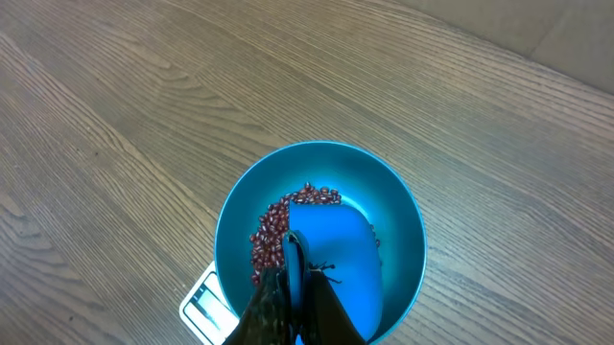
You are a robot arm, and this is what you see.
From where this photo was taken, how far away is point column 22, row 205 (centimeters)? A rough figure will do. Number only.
43
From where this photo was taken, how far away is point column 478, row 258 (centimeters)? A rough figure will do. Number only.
31
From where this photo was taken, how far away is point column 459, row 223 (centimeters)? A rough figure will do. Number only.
33
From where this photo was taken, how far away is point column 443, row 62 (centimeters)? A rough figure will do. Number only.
39
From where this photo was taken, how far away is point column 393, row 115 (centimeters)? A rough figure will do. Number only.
38
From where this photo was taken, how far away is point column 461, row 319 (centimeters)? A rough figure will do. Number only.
30
